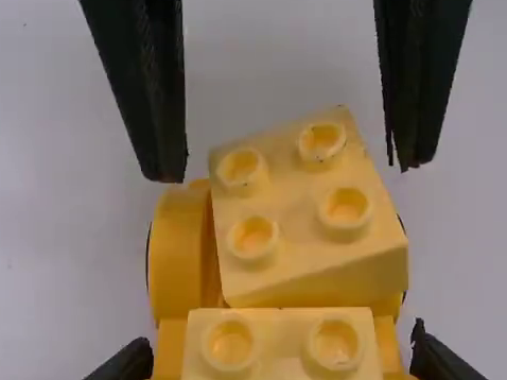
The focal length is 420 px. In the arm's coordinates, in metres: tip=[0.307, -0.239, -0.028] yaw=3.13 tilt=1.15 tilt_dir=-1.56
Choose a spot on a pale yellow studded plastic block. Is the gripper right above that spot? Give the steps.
Pale yellow studded plastic block: at (283, 359)
Going straight down, the gripper lands at: (283, 359)
Error right in the picture ≈ 0.001 m
Error up in the picture ≈ -0.010 m
Picture right, in the arm's axes = (cos(yaw), sin(yaw)) = (cos(3.13), sin(3.13)) = (-1.000, 0.012)
Picture up, in the arm's axes = (-sin(yaw), cos(yaw)) = (-0.012, -1.000)
Move = error right × picture right + error up × picture up = 0.001 × (-1.000, 0.012) + (-0.010) × (-0.012, -1.000) = (-0.001, 0.010) m
Goal = tip + move = (0.307, -0.239) + (-0.001, 0.010) = (0.306, -0.229) m
Distance to move = √((-0.001)² + 0.010²) = 0.010 m
Lined up (within 0.02 m)? 0.010 < 0.02, so yes
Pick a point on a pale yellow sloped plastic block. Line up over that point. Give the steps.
Pale yellow sloped plastic block: at (315, 279)
Going straight down, the gripper lands at: (283, 359)
Error right in the picture ≈ 0.006 m
Error up in the picture ≈ 0.002 m
Picture right, in the arm's axes = (cos(yaw), sin(yaw)) = (cos(3.13), sin(3.13)) = (-1.000, 0.012)
Picture up, in the arm's axes = (-sin(yaw), cos(yaw)) = (-0.012, -1.000)
Move = error right × picture right + error up × picture up = 0.006 × (-1.000, 0.012) + 0.002 × (-0.012, -1.000) = (-0.006, -0.002) m
Goal = tip + move = (0.307, -0.239) + (-0.006, -0.002) = (0.301, -0.241) m
Distance to move = √((-0.006)² + (-0.002)²) = 0.006 m
Lined up already (within 0.02 m)? 0.006 < 0.02, so yes
